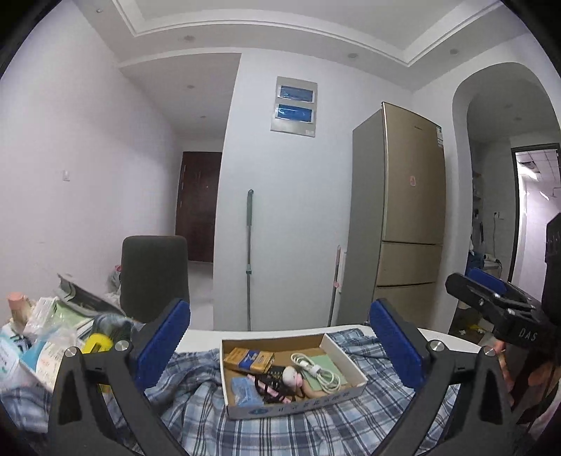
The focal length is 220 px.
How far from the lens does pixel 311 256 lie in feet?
5.023

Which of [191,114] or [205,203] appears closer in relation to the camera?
[191,114]

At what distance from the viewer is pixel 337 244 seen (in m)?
1.546

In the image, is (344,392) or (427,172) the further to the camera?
(427,172)

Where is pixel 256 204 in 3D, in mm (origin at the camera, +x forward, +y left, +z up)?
(1450, 159, 219)

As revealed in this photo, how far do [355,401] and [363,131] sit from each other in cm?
148.0

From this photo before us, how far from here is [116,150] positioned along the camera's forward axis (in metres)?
1.630

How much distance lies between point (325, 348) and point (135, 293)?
36.92 inches

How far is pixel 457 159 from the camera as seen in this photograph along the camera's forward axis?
3.786 feet

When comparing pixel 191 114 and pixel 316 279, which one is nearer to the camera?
pixel 316 279

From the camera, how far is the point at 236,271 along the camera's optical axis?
1469mm

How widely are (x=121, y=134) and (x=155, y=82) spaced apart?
0.696 metres

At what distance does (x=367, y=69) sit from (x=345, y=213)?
1.399 m

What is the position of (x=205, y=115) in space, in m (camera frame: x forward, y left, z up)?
(2.705, 1.116, 1.811)

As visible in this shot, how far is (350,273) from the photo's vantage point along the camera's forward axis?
144.9cm

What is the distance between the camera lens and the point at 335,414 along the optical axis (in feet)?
0.835

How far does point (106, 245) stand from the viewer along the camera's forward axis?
5.528 ft
